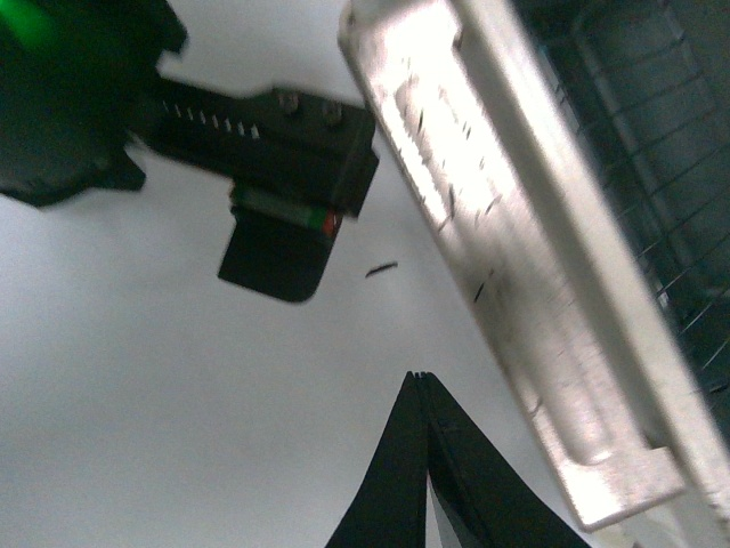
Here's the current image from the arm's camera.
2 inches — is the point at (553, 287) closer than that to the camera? no
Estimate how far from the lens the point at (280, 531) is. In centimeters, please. It's about 23.0 centimeters away.
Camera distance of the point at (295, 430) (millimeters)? Roughly 243 millimeters from the viewpoint.
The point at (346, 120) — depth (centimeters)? 9.4 centimeters from the camera.
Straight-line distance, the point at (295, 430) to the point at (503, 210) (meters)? Looks like 0.182 meters.
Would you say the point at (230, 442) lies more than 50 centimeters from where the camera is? no
